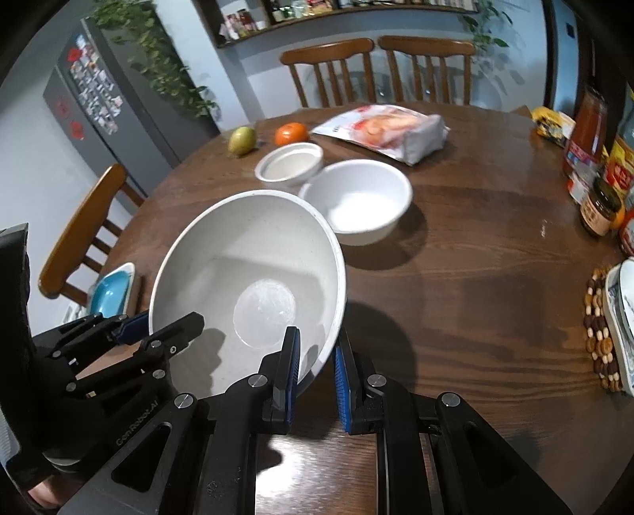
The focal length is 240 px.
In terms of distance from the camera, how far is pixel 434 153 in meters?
0.32

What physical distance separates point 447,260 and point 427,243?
0.092 feet

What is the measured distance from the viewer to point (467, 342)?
0.18 m

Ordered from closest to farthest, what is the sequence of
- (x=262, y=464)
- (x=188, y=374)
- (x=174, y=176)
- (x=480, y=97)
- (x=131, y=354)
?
(x=188, y=374) → (x=262, y=464) → (x=131, y=354) → (x=174, y=176) → (x=480, y=97)

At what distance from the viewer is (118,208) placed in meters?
1.42

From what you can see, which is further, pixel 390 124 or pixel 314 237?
pixel 390 124

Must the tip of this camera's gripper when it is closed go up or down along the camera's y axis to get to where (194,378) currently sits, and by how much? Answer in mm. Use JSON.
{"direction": "down", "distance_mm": 37}

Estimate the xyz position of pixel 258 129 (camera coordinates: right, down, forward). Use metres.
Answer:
(-0.141, -0.359, 0.533)

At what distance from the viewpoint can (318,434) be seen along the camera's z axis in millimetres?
169

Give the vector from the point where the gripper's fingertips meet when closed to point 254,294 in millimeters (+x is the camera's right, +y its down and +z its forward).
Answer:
(-49, -18, 60)

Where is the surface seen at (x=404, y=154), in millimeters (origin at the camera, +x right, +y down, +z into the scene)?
(120, -156, 283)

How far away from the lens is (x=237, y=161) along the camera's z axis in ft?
1.50

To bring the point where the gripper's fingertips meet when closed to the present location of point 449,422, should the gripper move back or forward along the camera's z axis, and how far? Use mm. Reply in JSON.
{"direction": "back", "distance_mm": 73}

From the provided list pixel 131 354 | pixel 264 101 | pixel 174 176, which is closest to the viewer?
pixel 131 354

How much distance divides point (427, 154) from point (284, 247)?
10.80 inches

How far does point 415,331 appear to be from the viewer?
0.641ft

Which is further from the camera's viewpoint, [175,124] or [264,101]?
[264,101]

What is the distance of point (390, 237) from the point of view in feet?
0.83

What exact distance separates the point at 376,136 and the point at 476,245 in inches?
7.99

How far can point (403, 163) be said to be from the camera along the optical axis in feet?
1.04

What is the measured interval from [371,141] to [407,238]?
16.8cm

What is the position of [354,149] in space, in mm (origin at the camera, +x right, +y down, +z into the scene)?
(66, -201, 367)

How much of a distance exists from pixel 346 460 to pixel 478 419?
0.472 feet

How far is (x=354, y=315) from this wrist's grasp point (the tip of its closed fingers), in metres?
0.10

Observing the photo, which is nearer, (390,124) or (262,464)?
(262,464)

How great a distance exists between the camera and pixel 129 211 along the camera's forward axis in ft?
4.86

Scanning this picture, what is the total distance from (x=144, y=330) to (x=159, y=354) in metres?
0.05
